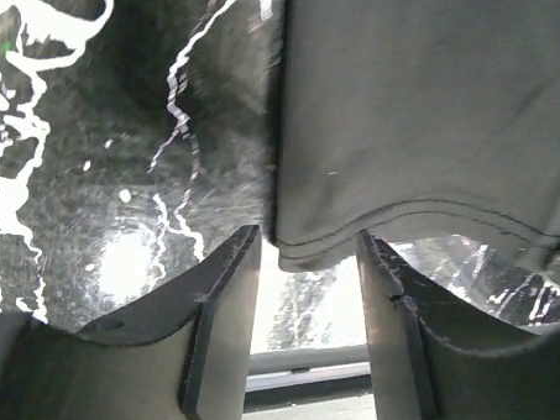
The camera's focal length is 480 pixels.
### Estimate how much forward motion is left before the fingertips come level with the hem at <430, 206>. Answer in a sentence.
Only counting the approach direction, the hem at <430, 206> is forward of the fingertip plane by 0.041m.

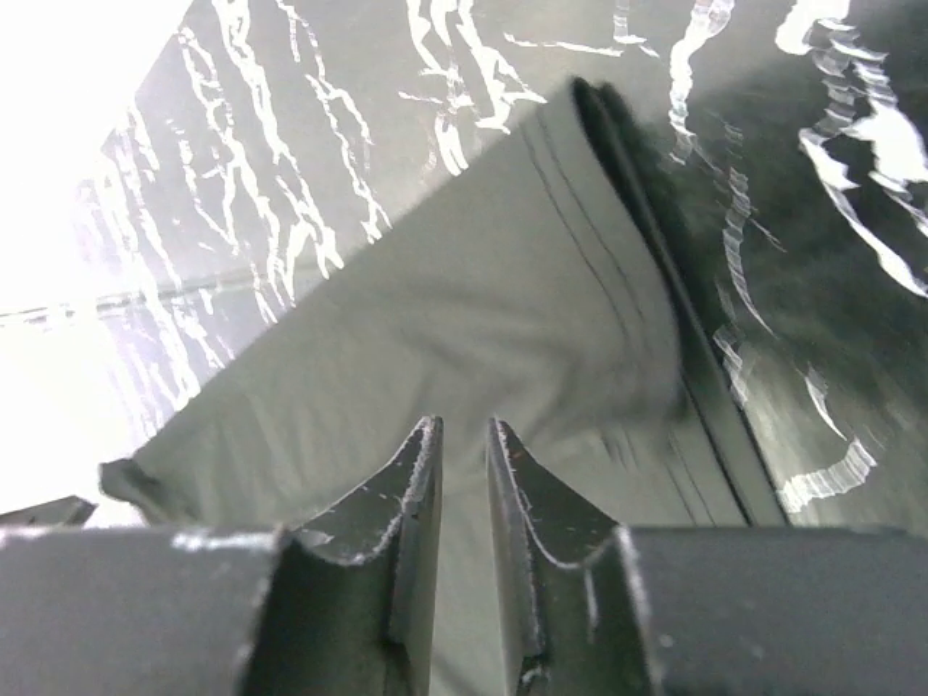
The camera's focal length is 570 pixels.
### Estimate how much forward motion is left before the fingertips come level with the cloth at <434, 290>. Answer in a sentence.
Only counting the approach direction, the cloth at <434, 290> is forward of the fingertip plane by 0.085m.

